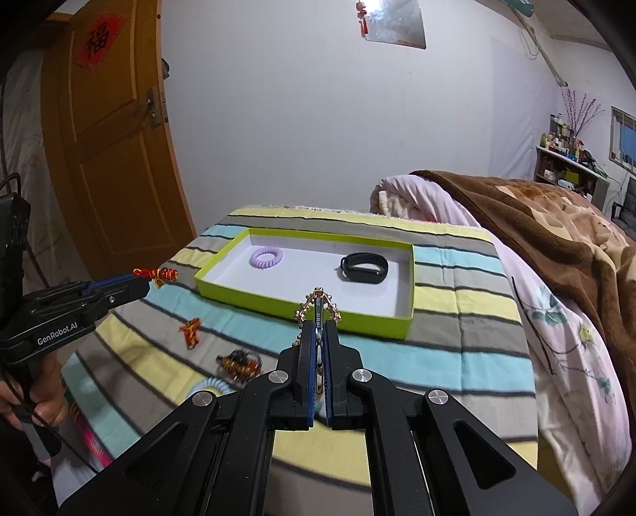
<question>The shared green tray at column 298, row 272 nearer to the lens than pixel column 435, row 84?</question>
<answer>yes</answer>
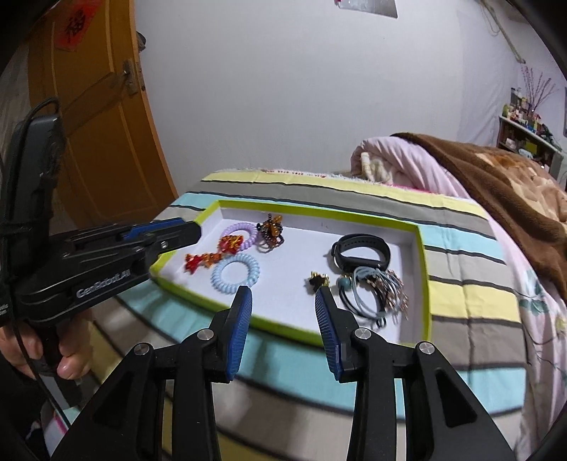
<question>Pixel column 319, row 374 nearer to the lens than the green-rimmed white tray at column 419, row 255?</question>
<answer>yes</answer>
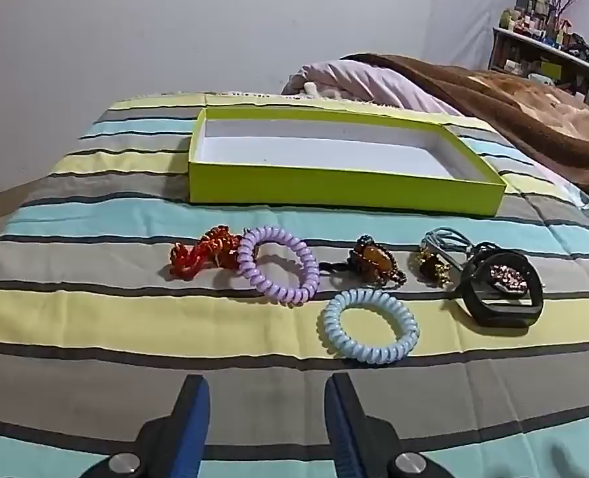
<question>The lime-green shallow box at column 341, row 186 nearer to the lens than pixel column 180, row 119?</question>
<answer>yes</answer>
